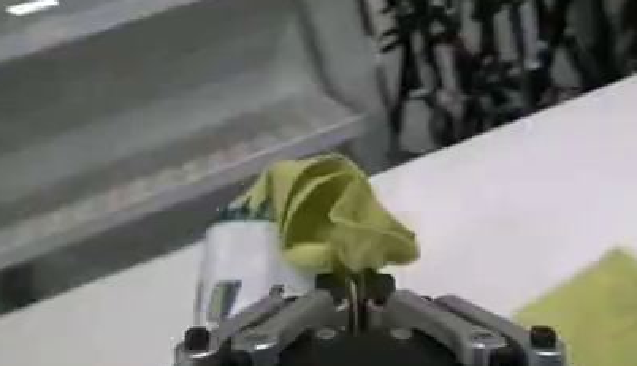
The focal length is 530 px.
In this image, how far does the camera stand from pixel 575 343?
1.076 ft

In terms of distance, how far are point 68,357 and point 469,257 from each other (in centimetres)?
37.0

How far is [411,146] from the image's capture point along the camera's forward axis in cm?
152.1

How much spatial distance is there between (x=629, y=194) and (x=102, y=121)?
1199 millimetres

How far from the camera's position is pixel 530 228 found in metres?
0.457

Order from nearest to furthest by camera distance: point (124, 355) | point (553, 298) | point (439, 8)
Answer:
1. point (553, 298)
2. point (124, 355)
3. point (439, 8)

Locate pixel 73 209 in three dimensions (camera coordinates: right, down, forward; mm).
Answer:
(-513, 56, 1101)

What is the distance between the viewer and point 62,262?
136.5 centimetres

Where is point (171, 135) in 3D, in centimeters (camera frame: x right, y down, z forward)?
(-38.4, -12.5, 136.9)

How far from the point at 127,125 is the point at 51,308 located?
0.831 m

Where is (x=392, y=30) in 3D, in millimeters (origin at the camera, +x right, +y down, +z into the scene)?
(194, -401, 1358)

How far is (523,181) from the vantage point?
0.534m

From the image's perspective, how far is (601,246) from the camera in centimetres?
40.9

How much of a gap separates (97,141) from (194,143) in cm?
26.3

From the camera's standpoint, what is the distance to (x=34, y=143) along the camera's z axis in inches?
50.85

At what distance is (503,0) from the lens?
47.59 inches

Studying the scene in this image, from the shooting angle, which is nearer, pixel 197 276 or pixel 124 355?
pixel 124 355

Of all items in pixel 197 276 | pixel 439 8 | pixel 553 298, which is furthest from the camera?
pixel 439 8

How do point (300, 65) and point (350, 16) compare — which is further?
point (300, 65)

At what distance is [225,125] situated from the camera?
1.350 m

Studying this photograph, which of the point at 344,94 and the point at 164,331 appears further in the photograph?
the point at 344,94

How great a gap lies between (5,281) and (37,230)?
0.386m

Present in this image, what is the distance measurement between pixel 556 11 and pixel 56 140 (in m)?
1.419
